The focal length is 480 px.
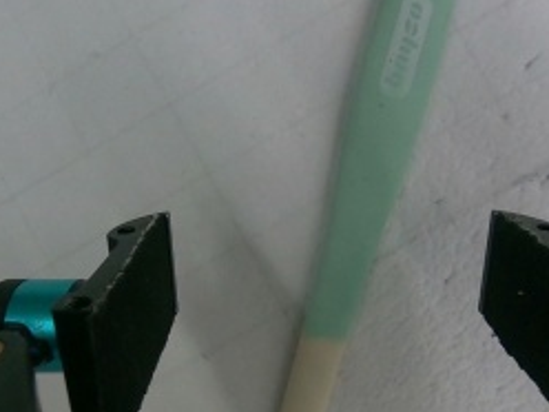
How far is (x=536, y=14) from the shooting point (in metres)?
0.116

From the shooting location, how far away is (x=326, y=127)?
4.68 inches

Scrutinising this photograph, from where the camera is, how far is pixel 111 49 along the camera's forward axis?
12.2 cm

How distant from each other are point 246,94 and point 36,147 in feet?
0.181

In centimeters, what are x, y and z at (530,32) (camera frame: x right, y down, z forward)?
(6.2, -4.2, 11.6)

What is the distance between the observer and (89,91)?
0.122 metres

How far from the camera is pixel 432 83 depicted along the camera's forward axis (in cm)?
11.5

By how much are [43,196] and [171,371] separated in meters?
0.055

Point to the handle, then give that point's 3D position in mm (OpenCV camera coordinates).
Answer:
(386, 125), at (26, -19, 111)

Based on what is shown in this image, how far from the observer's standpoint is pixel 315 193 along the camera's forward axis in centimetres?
11.9

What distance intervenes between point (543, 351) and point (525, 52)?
7.4 cm

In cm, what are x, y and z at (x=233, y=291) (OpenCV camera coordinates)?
(-1.0, 2.1, 12.1)

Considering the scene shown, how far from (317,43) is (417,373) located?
0.085m

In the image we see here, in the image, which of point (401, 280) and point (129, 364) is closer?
point (129, 364)

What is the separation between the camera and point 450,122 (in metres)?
0.117

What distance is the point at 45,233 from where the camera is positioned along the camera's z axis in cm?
12.3

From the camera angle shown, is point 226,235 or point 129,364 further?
point 226,235

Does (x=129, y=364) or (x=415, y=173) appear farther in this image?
(x=415, y=173)
